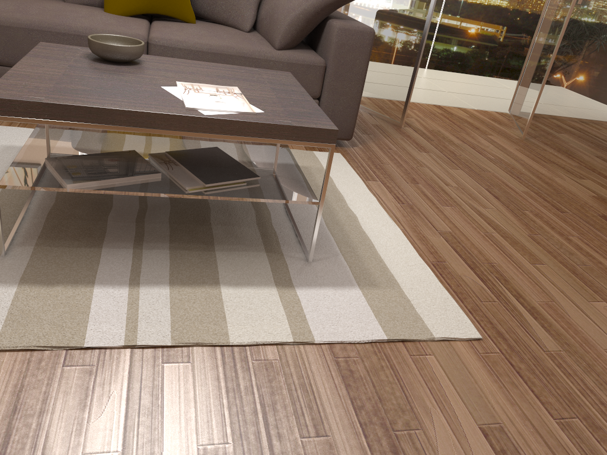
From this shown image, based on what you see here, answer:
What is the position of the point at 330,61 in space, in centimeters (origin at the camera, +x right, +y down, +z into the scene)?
(16, -99, 313)

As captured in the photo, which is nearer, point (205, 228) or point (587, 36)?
point (205, 228)

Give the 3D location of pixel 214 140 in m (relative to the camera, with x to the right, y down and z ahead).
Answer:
(-0.40, -0.40, 2.38)

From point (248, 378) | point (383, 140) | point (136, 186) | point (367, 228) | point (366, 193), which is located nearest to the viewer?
point (248, 378)

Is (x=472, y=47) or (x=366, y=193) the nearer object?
(x=366, y=193)

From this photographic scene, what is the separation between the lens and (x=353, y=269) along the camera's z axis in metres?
2.09

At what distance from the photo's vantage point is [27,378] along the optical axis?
1361 millimetres

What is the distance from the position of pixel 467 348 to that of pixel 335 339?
463 mm

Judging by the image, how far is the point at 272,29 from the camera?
3.10m

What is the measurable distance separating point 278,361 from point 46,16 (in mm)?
2315

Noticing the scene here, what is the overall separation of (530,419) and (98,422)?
1.19 meters

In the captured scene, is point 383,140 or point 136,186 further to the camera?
point 383,140

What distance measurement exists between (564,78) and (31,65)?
4.96m

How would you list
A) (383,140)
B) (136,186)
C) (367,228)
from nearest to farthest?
(136,186)
(367,228)
(383,140)

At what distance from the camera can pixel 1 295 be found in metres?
1.61

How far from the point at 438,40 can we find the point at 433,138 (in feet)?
16.3

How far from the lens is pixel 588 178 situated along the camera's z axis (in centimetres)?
377

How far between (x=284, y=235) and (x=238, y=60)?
4.16 ft

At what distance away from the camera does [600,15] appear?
16.3 feet

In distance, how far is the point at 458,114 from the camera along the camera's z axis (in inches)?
192

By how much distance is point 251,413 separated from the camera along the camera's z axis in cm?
138

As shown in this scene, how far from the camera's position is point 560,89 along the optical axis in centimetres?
528

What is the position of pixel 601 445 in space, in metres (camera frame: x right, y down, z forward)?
(0.84, 0.62, 1.49)
